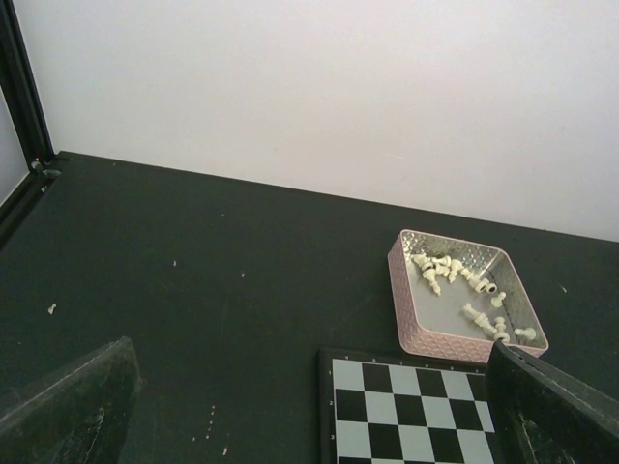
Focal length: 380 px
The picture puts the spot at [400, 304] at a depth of 48.1 centimeters.
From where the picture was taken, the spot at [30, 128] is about 54.1 centimeters away.
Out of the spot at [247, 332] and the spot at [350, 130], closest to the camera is the spot at [247, 332].
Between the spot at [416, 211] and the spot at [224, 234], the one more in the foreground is the spot at [224, 234].
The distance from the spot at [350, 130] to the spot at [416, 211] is 19.8 centimeters.
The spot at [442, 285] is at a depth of 54.7 centimeters.
